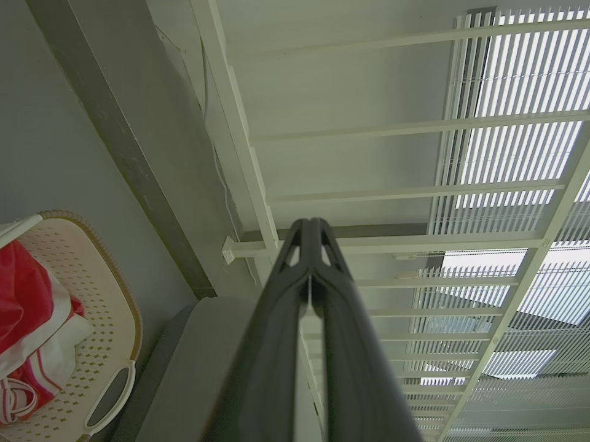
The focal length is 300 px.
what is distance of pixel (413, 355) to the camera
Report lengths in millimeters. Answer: 1421 mm
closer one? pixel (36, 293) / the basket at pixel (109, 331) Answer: Pixel (36, 293)
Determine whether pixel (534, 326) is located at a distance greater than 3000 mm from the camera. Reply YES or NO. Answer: NO
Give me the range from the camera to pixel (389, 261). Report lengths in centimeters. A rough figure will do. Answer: 118 cm
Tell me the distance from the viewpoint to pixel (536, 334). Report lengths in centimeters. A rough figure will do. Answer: 142 cm
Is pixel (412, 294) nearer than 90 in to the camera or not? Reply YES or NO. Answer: YES
